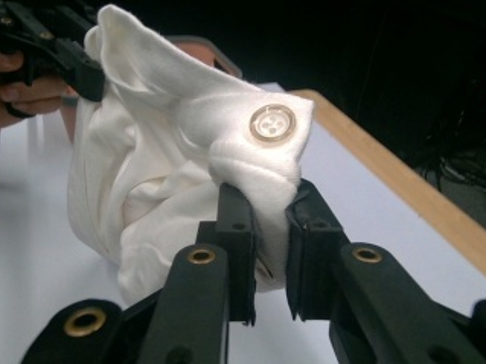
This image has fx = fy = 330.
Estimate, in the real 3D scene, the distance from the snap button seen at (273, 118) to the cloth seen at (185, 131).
~5.6 cm
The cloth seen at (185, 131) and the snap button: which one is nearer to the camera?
The snap button sits closer.
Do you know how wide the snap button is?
Something like 1.3 cm.
